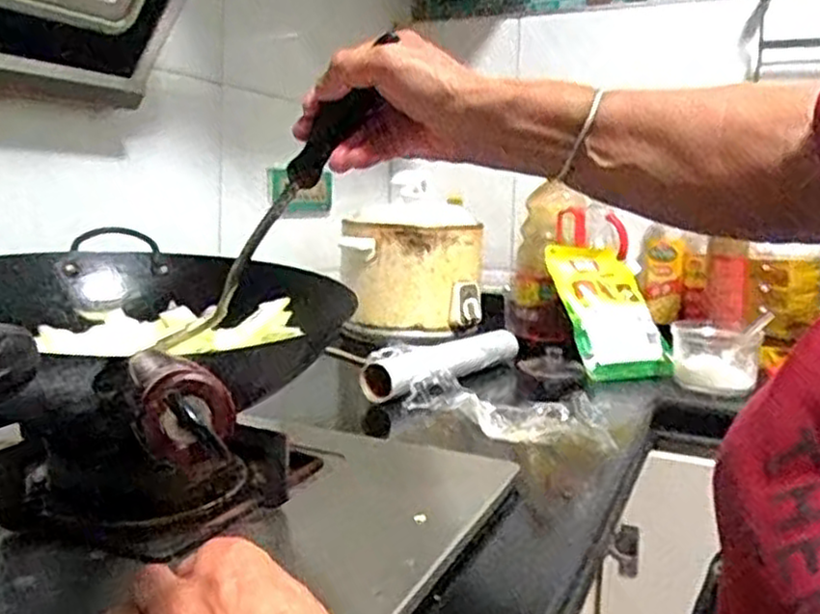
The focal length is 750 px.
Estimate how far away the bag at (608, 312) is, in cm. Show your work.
Opposite edges: (585, 247), (635, 380)
Real size ≈ 20.5 cm
Size in pixels = sqrt((635 - 585)^2 + (380 - 247)^2) = 142 px
Depth = focal length * real size / size in pixels = 750 * 20.5 / 142 = 108.3 cm
